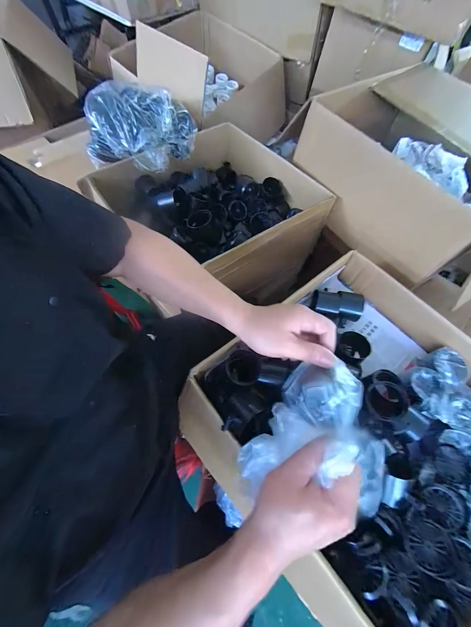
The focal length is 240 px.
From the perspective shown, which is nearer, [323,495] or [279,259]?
[323,495]

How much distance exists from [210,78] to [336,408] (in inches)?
61.07

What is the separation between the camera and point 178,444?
1.937 ft

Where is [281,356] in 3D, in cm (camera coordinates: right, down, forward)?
(5.5, 5.2, 28.9)

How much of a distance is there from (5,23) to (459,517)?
2.150 meters

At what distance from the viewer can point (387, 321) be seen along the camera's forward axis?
0.533 m

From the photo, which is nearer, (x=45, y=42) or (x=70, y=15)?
(x=45, y=42)

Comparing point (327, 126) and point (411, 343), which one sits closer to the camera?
point (411, 343)

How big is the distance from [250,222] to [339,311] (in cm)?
34.5

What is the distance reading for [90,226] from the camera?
0.987ft

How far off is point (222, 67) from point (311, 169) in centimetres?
98.9

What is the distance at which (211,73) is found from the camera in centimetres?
114.7

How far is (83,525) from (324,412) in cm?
33.3

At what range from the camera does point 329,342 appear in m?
0.288

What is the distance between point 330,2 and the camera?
2.609 ft

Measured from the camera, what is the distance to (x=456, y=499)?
34.9cm

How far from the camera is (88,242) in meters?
0.306

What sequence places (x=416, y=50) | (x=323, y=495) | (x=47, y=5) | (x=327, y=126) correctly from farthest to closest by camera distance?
(x=47, y=5) > (x=416, y=50) > (x=327, y=126) > (x=323, y=495)

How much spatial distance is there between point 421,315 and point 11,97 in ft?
4.657

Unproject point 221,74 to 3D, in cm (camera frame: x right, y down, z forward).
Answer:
(-6.5, -114.1, 113.7)

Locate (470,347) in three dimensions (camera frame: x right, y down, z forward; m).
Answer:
(0.431, 0.061, 0.437)

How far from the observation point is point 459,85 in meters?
0.687

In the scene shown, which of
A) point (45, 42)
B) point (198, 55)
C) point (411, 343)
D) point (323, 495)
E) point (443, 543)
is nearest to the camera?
point (323, 495)
